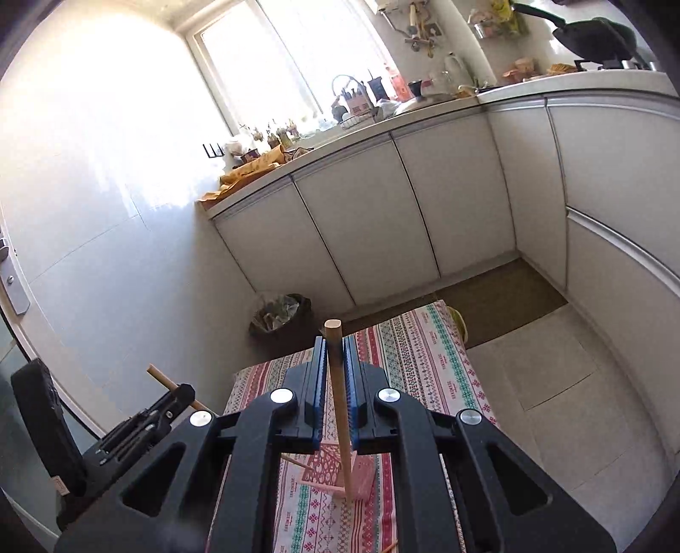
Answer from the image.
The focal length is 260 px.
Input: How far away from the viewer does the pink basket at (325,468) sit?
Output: Approximately 305 mm.
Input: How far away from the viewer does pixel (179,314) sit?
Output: Approximately 707 mm.
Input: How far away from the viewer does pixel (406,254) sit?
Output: Approximately 1038 mm.
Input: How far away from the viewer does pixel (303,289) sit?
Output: Approximately 1150 mm.
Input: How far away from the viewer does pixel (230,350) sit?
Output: Approximately 876 mm.
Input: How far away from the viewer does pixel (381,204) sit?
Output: Approximately 948 mm.
